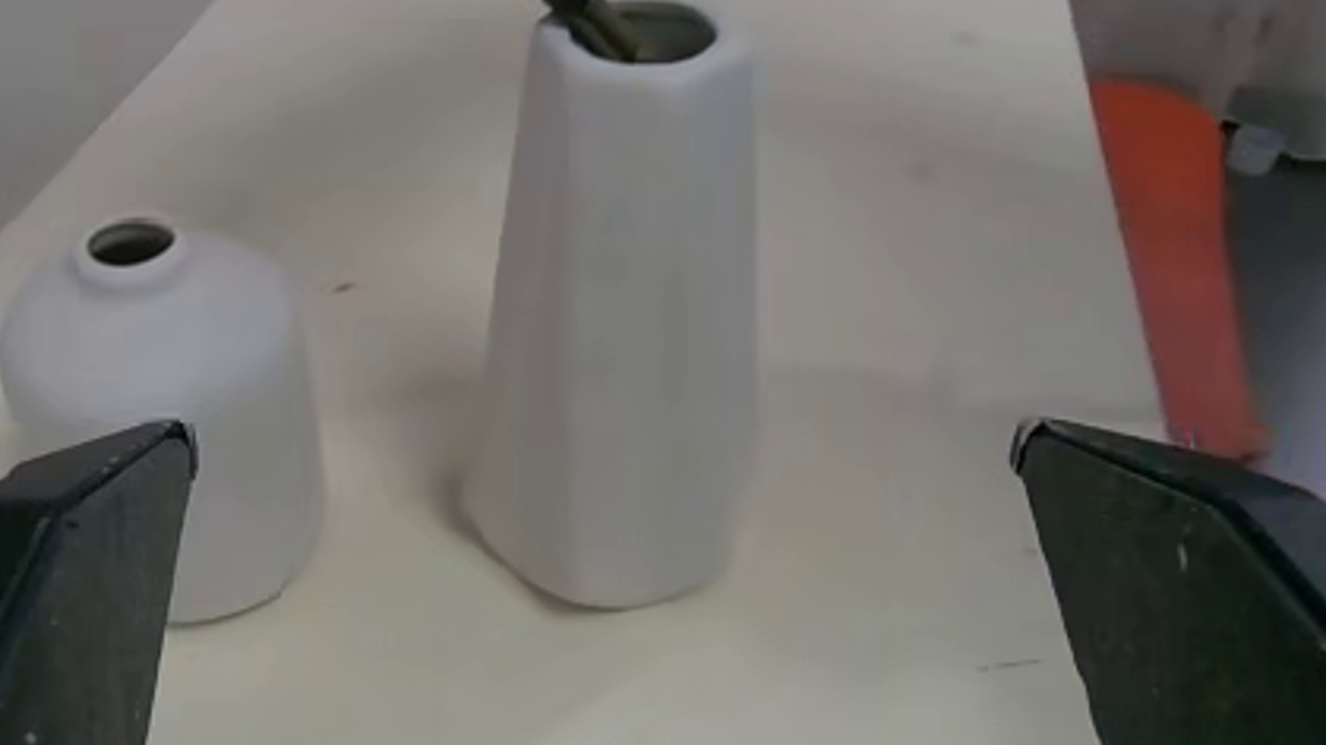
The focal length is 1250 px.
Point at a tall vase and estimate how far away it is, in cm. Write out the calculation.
Pixel: (614, 459)
Endpoints: (497, 285), (756, 323)
Span in pixels = √((756 - 497)² + (323 - 285)²) = 262 px
Actual span ≈ 5.9 cm
Depth = focal length · actual span / span in pixels = 1250 · 5.9 / 262 = 28.1 cm
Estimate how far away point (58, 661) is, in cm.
7.2
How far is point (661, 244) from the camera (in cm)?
25.6
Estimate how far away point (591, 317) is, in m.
0.27
